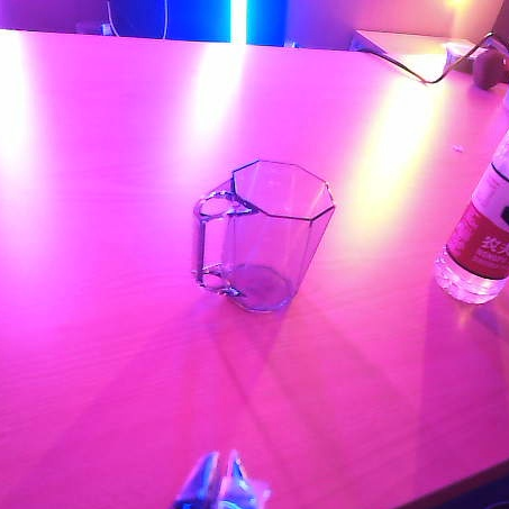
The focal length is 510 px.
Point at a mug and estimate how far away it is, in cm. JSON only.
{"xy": [261, 224], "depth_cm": 35.5}
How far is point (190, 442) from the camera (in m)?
0.323
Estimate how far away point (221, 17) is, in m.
1.295
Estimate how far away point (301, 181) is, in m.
0.408
